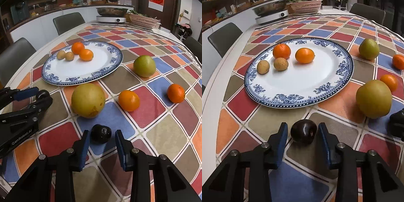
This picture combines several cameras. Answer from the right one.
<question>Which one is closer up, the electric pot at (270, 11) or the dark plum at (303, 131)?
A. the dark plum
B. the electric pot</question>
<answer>A.</answer>
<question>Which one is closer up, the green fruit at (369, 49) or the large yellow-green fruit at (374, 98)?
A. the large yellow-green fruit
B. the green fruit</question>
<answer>A.</answer>
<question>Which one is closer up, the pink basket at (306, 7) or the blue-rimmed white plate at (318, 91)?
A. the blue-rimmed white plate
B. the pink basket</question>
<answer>A.</answer>
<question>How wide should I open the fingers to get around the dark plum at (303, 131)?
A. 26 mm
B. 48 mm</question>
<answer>A.</answer>
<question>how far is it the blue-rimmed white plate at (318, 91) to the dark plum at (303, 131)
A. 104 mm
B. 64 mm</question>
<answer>B.</answer>
